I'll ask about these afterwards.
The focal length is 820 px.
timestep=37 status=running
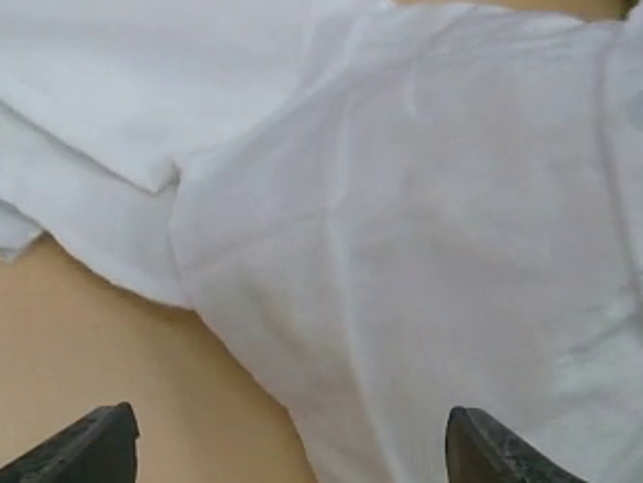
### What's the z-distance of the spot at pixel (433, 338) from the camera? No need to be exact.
Around 303 millimeters.

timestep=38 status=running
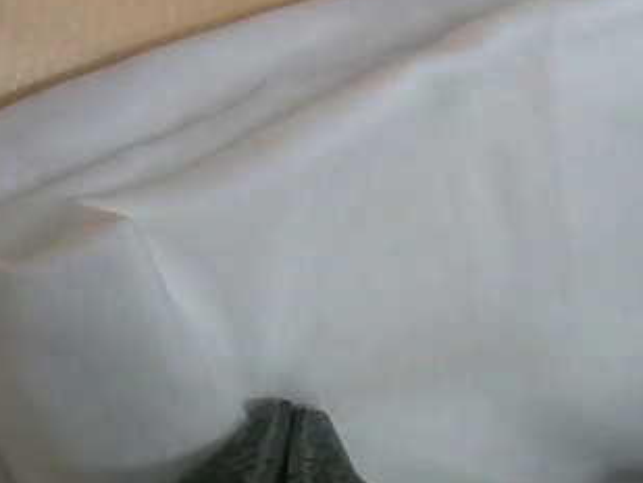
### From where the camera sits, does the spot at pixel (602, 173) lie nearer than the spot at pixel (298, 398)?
no

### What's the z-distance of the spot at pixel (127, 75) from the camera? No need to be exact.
Roughly 123 millimeters from the viewpoint.

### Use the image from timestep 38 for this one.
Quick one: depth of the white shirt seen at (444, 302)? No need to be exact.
Around 154 millimeters.

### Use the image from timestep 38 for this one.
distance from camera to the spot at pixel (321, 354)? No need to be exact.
142 millimeters or so.

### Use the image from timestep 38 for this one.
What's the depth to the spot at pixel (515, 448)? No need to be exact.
Its depth is about 172 millimeters.

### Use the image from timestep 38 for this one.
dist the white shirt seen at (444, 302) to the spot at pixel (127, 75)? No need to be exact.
My estimate is 70 millimeters.

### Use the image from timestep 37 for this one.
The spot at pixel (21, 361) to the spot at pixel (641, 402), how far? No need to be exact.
~262 millimeters

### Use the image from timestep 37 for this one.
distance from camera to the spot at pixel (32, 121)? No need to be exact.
Somewhere near 380 millimeters.

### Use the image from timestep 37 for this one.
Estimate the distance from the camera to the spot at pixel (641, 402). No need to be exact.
About 280 millimeters from the camera.

